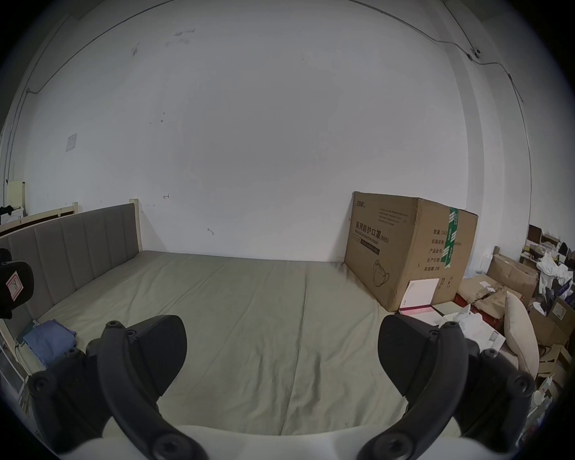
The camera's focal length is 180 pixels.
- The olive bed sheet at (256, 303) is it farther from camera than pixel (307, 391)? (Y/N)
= Y
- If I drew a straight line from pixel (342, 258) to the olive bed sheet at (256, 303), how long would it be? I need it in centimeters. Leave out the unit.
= 76.5
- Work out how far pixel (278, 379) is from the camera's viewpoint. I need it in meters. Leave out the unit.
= 0.354
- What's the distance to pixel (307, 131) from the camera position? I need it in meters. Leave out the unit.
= 1.032
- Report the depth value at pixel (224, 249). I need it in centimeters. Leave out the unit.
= 114.3
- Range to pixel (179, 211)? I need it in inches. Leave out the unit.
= 41.7
